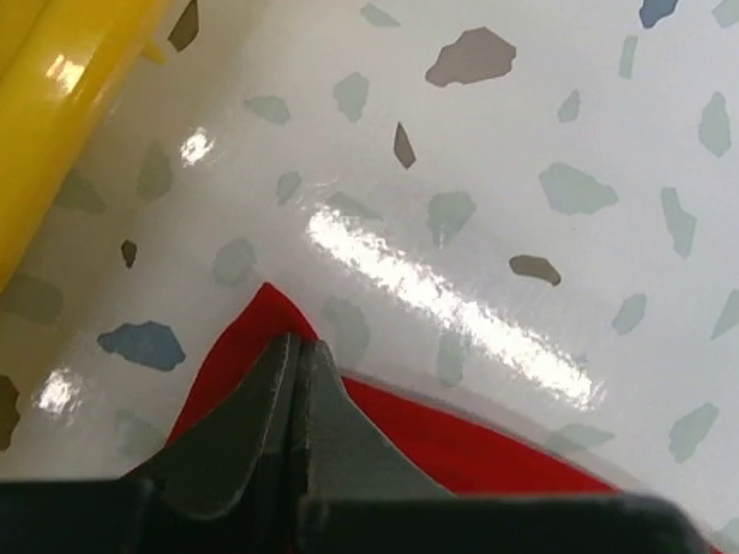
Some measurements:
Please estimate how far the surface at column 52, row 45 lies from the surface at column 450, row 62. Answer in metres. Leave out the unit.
0.098
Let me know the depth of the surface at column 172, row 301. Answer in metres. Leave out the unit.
0.155
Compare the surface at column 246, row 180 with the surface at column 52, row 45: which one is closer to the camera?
surface at column 52, row 45
